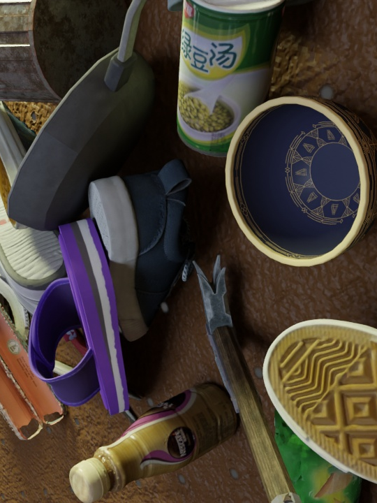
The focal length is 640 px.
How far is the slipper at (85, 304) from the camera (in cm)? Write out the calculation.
Edges: (83, 219), (109, 414)
Actual span across the line of sight ~ 18.8 cm
Apparent span = sqrt((109 - 83)**2 + (414 - 219)**2) = 197 px
Distance = focal length * actual span / apparent span = 640 * 18.8 / 197 = 61.1 cm
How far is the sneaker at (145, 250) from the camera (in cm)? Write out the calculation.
Edges: (100, 178), (142, 337)
Actual span across the line of sight ~ 14.9 cm
Apparent span = sqrt((142 - 100)**2 + (337 - 178)**2) = 164 px
Distance = focal length * actual span / apparent span = 640 * 14.9 / 164 = 58.1 cm
